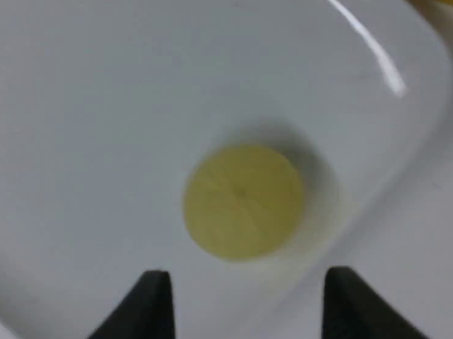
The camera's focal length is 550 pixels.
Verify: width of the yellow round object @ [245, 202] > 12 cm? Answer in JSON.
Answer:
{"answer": false}
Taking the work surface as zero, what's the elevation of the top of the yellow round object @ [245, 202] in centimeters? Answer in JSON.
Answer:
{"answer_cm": 4.4}
